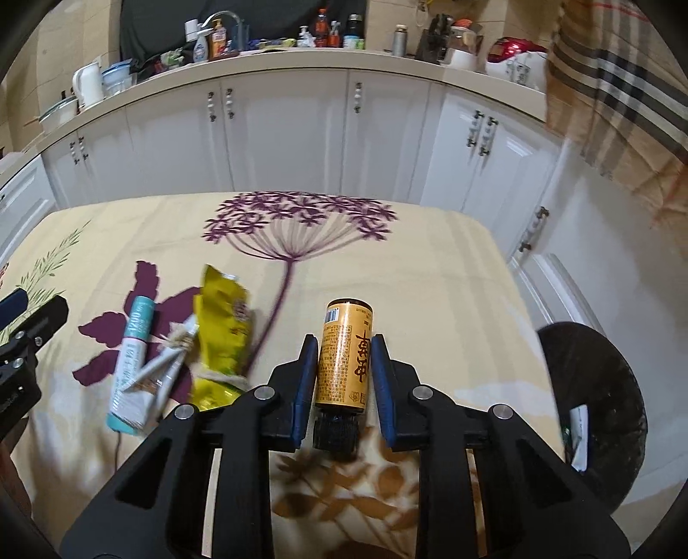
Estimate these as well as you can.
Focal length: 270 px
| nearest pick (the spot at pixel (512, 394), the spot at pixel (368, 115)) | The spot at pixel (512, 394). |
| the spot at pixel (449, 425) vs the spot at pixel (218, 76) nearer | The spot at pixel (449, 425). |
| depth reading for the spot at pixel (252, 380) | 13 cm. |
| farther from camera (the spot at pixel (386, 334) vs the spot at pixel (415, 193)) | The spot at pixel (415, 193). |
